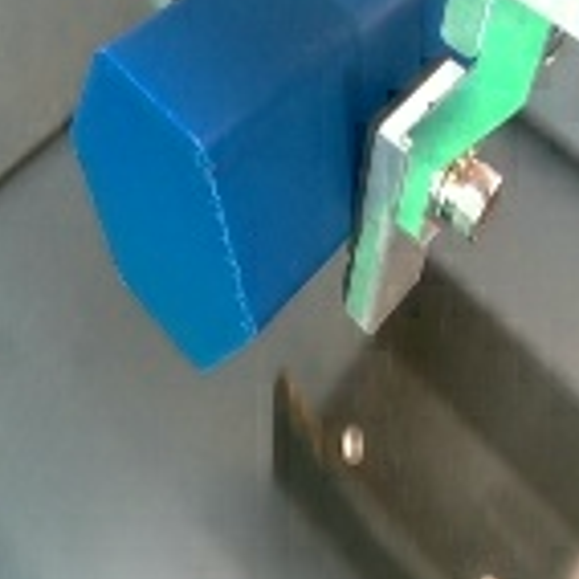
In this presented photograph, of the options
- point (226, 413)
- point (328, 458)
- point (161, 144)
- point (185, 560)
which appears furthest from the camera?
point (226, 413)

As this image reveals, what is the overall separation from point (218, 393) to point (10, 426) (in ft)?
0.344

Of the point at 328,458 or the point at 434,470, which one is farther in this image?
the point at 434,470

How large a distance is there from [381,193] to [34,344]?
0.863 ft

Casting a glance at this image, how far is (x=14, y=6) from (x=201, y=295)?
0.306 m

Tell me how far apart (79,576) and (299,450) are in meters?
0.114

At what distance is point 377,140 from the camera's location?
0.360ft

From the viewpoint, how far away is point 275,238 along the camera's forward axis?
0.374 feet

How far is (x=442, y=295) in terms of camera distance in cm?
30.9

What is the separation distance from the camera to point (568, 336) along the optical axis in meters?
0.340

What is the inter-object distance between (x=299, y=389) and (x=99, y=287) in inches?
4.61

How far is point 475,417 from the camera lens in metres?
0.307

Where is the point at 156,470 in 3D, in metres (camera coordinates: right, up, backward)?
(-0.064, -0.066, -0.302)

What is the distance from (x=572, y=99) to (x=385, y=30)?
0.295 meters

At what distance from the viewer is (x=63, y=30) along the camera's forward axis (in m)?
0.378

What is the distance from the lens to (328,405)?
0.311 meters

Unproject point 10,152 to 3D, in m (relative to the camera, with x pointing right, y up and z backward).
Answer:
(-0.164, 0.060, -0.366)

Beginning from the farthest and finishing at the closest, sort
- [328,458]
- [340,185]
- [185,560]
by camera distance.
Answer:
[185,560], [328,458], [340,185]

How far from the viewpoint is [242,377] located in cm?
32.4

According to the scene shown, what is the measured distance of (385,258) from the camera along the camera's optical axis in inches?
4.83

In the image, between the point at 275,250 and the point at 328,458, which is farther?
the point at 328,458

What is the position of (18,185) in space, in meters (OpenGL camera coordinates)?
(-0.161, 0.046, -0.370)
